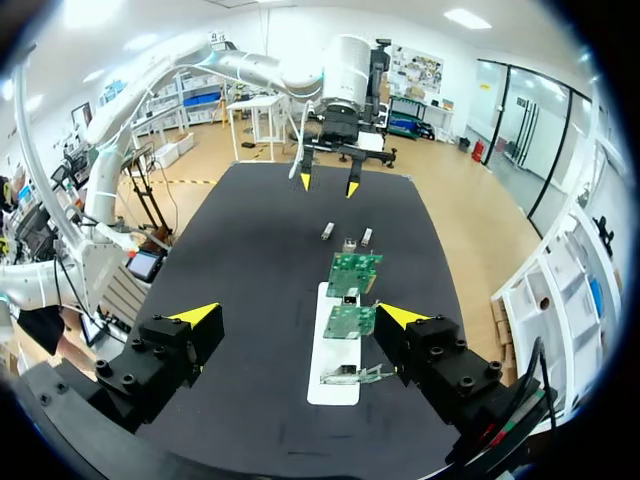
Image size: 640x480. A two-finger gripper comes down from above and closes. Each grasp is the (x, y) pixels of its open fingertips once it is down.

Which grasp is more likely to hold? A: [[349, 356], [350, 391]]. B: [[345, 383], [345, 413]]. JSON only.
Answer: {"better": "A", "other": "finger_hits_object"}

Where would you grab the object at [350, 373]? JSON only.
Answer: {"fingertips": [[355, 359], [355, 388]]}

